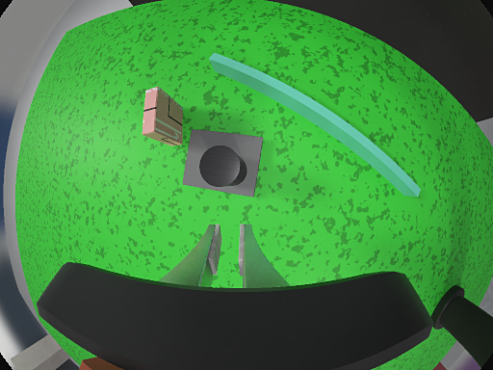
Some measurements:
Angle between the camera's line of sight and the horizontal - 84°
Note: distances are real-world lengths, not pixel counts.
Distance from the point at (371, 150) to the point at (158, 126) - 7 inches
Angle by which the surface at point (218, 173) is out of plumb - 90°
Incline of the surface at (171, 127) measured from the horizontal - 90°
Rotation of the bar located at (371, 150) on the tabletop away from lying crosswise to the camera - 33°
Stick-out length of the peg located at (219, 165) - 2 inches
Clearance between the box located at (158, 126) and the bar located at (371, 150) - 2 inches
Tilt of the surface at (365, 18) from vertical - 0°
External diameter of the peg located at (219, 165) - 1 inch
